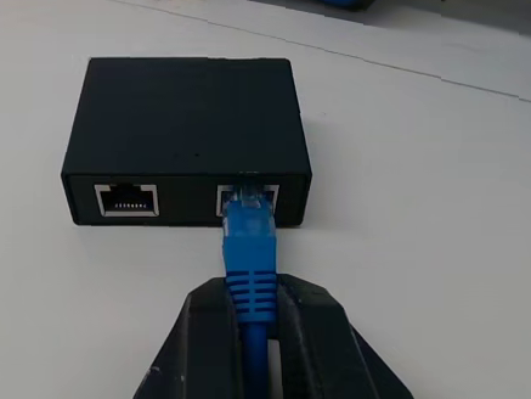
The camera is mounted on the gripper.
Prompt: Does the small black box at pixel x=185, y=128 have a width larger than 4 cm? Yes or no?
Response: Yes

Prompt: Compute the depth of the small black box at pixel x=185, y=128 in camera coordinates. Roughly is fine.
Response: Somewhere near 0.11 m.

